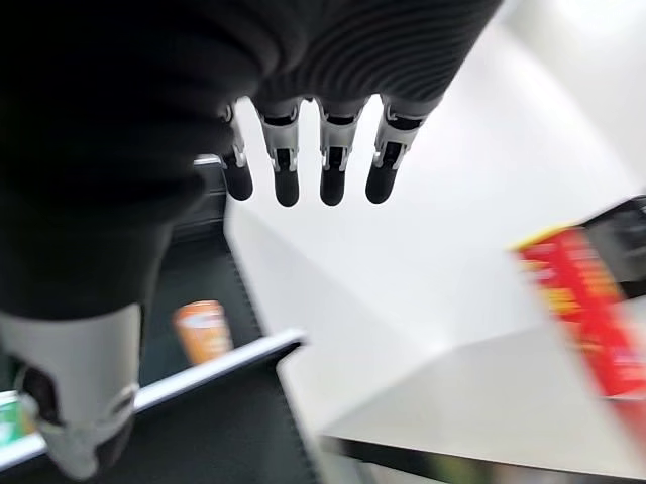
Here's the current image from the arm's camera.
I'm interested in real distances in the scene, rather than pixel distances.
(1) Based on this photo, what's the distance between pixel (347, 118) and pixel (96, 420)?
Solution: 13.3 centimeters
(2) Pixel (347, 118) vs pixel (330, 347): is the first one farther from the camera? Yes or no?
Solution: no
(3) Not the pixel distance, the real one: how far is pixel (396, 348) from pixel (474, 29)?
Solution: 95.4 centimeters
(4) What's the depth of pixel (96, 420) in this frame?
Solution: 6.3 centimeters
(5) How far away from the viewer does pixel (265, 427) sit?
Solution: 63.4 centimeters
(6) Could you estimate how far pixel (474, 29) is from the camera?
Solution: 6.9 centimeters
